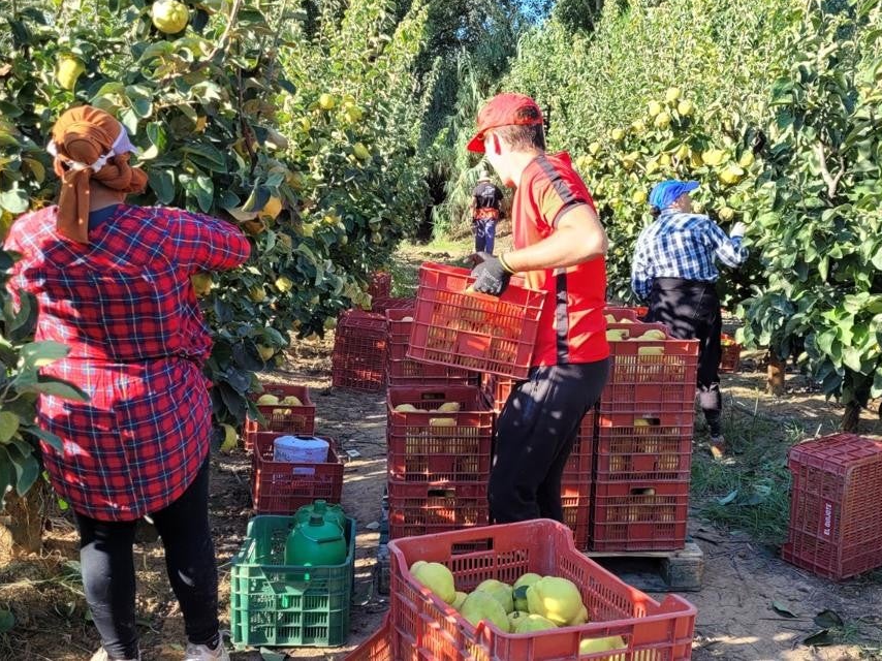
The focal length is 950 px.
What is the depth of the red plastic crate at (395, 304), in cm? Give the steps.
Edge pixels: (372, 307), (414, 304)
Actual size ≈ 36.7 cm
Size in pixels = √((414 - 372)² + (307 - 304)²) = 42 px
Distance = focal length × actual size / size in pixels = 950 × 36.7 / 42 = 830.1 cm
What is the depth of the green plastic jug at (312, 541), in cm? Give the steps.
Edge pixels: (285, 545), (347, 544)
Actual size ≈ 21.8 cm
Size in pixels = √((347 - 285)² + (545 - 544)²) = 62 px
Distance = focal length × actual size / size in pixels = 950 × 21.8 / 62 = 334.0 cm
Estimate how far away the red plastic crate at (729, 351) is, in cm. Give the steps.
Edge pixels: (730, 335), (728, 372)
Actual size ≈ 31.6 cm
Size in pixels = √((730 - 728)² + (372 - 335)²) = 37 px
Distance = focal length × actual size / size in pixels = 950 × 31.6 / 37 = 811.4 cm
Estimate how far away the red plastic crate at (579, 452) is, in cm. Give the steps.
Edge pixels: (584, 420), (577, 482)
Actual size ≈ 25.2 cm
Size in pixels = √((584 - 577)² + (482 - 420)²) = 62 px
Distance = focal length × actual size / size in pixels = 950 × 25.2 / 62 = 386.1 cm
